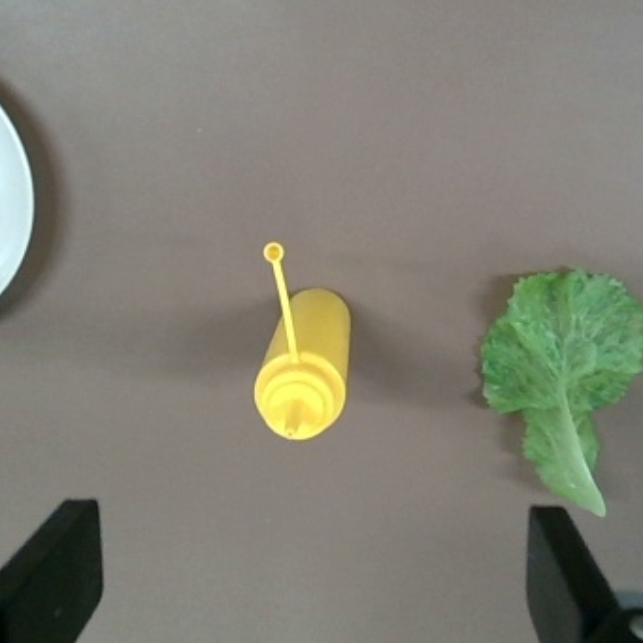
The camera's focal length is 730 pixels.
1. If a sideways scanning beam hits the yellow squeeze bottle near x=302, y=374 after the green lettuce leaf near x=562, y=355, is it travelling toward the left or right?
left
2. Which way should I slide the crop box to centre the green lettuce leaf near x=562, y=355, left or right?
right
